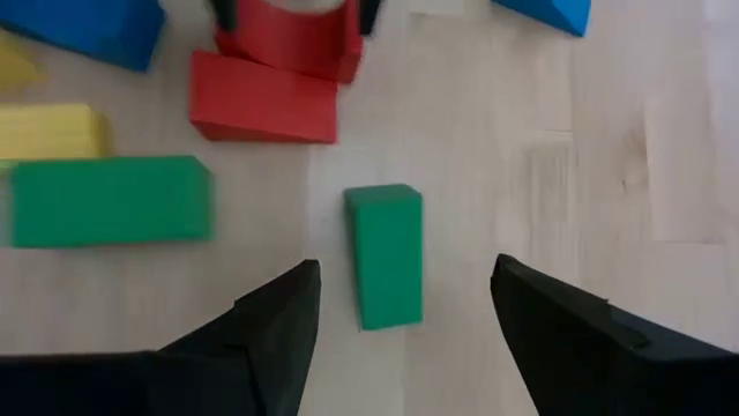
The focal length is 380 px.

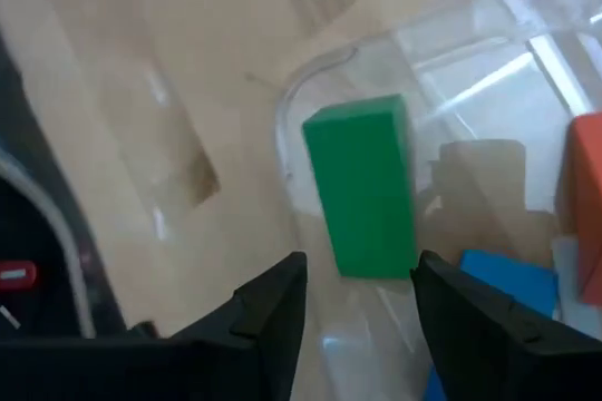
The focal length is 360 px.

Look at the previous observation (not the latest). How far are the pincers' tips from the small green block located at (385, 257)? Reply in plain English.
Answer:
The small green block located at (385, 257) lies roughly 4.8 centimeters from the fingertips.
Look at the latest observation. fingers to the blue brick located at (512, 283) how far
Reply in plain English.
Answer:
From the end effector fingertips to the blue brick located at (512, 283) it is 4.6 centimeters.
